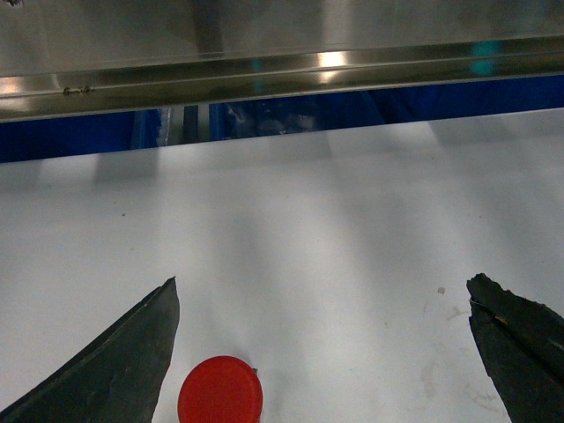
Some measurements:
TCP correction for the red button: 3.8 centimeters left; 7.3 centimeters down
